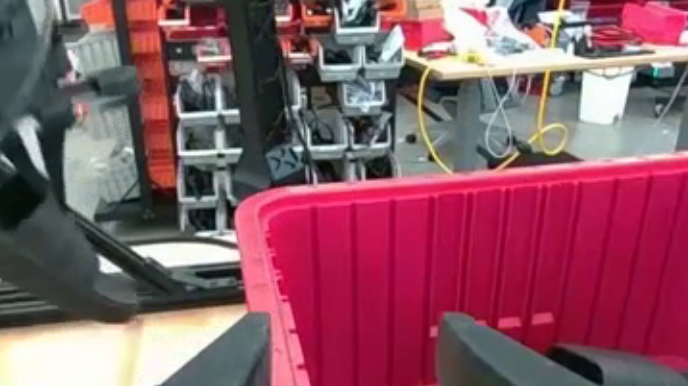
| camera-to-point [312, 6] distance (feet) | 7 |
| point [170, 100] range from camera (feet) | 8 |
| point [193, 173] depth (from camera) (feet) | 8 |
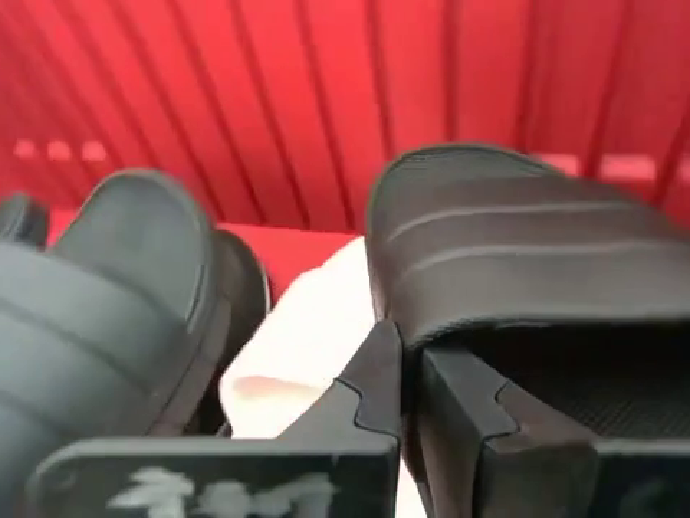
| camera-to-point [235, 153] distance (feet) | 1 |
